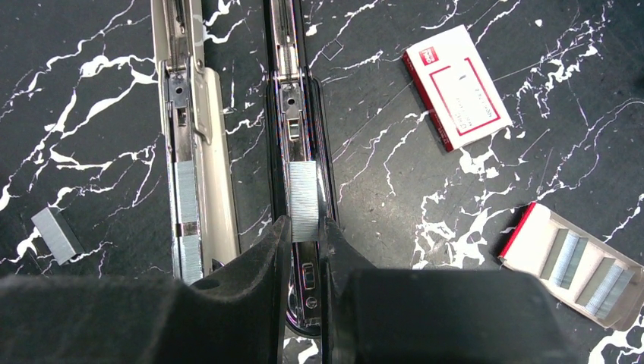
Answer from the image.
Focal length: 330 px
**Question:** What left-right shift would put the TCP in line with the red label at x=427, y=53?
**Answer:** right: 7.3 centimeters

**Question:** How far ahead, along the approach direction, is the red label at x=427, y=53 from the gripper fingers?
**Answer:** about 10.6 centimeters

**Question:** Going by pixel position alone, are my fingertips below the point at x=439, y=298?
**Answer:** no

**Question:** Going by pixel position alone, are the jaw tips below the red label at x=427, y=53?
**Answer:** yes

